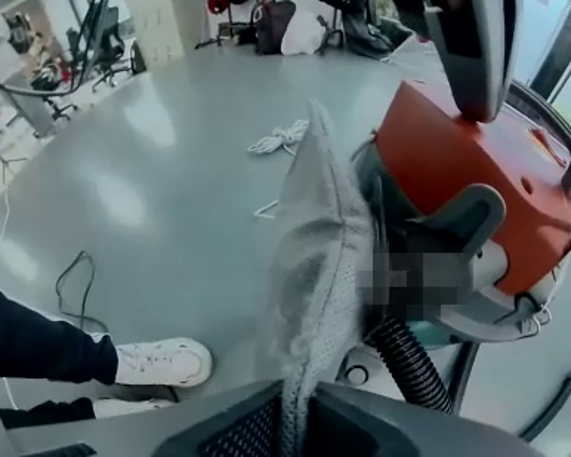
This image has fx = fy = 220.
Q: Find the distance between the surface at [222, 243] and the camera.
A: 21.9 inches.
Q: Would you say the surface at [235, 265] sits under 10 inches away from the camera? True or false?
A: False.
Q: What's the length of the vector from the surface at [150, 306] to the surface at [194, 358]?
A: 7.2 inches.
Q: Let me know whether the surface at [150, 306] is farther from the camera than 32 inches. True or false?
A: False.
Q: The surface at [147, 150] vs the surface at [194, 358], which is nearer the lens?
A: The surface at [194, 358].
